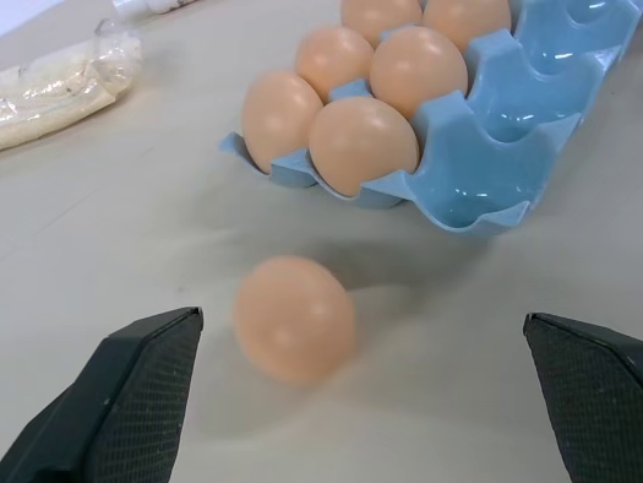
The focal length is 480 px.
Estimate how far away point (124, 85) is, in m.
0.343
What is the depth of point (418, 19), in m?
0.220
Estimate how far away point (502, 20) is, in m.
0.205
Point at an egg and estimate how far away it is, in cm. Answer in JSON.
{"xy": [283, 104], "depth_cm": 19.8}
